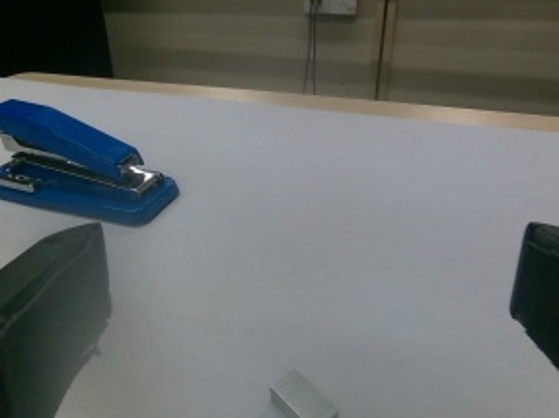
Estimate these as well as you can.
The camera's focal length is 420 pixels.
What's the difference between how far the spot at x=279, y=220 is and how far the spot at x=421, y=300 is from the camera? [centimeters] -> 5.9
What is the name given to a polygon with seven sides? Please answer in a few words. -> A heptagon.
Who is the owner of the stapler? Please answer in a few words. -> Cannot be determined from the photo.
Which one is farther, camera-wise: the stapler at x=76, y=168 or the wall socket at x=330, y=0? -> wall socket
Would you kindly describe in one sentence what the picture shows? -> The picture shows a white tabletop with a blue stapler on the left and a small silver-grey ridged piece near the bottom, framed by two dark gripper fingers.
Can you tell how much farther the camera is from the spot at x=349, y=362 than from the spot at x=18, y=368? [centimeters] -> 11.7
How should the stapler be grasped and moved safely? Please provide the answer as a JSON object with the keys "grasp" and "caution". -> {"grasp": "Hold it firmly across the sides of its body and lift it steadily.", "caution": "Avoid pressing the top arm down, as this could eject a staple."}
